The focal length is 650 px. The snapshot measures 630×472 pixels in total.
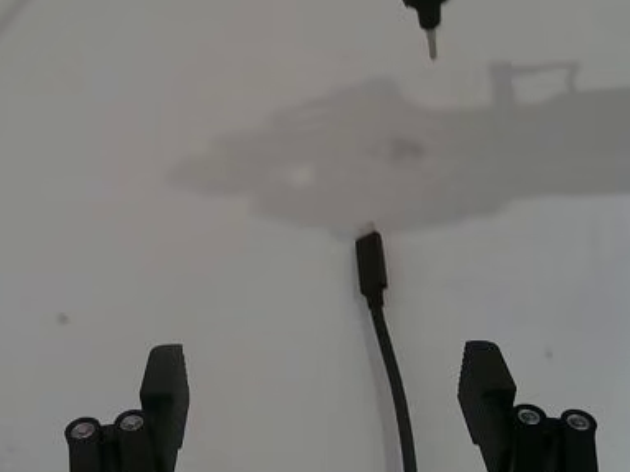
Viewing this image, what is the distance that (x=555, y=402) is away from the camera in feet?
0.815

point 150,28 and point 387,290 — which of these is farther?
point 150,28

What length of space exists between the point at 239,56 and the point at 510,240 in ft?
0.650

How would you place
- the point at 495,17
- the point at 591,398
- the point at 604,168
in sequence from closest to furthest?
the point at 591,398
the point at 604,168
the point at 495,17

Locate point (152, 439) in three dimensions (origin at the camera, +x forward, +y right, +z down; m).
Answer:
(0.144, -0.037, 0.047)

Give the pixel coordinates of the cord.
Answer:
(397,385)

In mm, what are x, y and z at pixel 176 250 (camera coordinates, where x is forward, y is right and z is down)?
(322, -69, 8)

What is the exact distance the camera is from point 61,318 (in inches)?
12.32

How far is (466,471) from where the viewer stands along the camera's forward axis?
240mm

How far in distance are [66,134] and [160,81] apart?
63mm

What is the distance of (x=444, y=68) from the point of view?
1.167 feet

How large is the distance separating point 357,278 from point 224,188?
0.296ft

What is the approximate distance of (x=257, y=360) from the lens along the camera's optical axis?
28.2cm

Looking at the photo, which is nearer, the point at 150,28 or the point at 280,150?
the point at 280,150

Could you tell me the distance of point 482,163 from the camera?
0.316m

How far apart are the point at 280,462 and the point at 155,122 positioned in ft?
0.691

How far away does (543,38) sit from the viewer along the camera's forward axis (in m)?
0.355

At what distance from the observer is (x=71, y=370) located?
297 millimetres
